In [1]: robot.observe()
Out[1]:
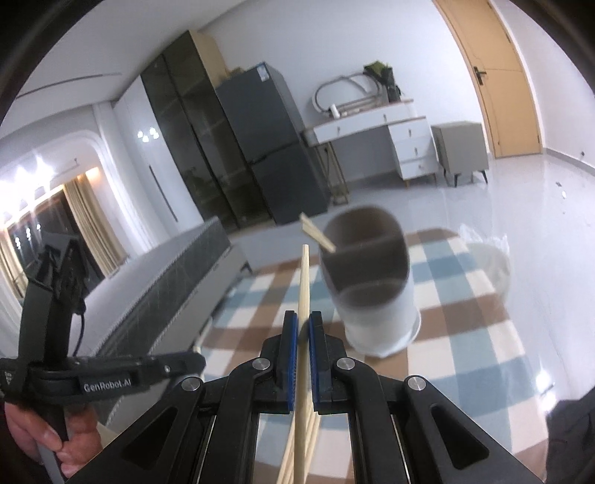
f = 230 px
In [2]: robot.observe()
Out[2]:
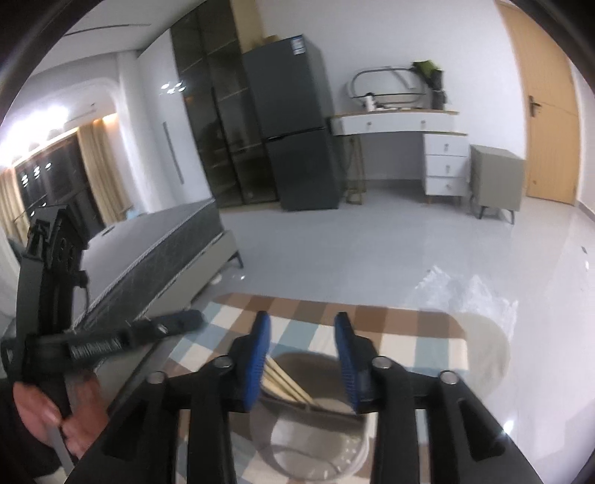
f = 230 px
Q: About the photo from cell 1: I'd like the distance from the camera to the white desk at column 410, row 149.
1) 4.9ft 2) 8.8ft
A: 1
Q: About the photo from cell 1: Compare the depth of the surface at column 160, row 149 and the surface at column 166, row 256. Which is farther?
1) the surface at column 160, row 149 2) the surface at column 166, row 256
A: 1
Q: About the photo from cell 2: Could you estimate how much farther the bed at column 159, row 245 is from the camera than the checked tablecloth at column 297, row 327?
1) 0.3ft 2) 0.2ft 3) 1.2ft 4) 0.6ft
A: 3
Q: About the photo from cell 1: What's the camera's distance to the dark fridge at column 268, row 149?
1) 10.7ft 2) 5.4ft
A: 2
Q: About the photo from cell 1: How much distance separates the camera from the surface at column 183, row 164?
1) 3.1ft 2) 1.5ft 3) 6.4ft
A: 3
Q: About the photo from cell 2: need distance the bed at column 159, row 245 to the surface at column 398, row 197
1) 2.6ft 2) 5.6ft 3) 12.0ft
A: 2
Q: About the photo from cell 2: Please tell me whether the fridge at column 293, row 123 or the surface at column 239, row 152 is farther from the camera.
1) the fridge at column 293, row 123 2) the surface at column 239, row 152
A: 2
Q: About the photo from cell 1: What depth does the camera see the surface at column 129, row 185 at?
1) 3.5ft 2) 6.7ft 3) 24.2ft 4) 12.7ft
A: 2
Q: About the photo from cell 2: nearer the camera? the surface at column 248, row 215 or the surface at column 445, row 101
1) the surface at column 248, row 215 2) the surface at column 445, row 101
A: 2
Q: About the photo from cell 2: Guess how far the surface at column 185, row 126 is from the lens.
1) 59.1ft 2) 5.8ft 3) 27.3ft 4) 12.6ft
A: 2
